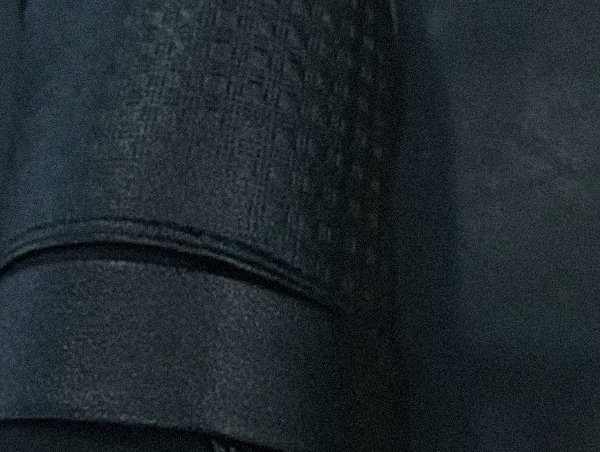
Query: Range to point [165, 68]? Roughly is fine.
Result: 12 cm
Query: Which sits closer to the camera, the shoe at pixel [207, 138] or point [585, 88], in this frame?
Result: the shoe at pixel [207, 138]
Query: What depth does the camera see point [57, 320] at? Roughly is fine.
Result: 10 cm
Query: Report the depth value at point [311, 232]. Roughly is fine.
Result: 11 cm
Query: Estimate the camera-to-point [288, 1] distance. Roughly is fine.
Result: 12 cm
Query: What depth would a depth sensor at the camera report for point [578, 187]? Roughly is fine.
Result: 24 cm
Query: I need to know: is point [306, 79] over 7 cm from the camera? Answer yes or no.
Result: yes
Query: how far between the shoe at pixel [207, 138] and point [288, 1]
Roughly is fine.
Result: 3 cm
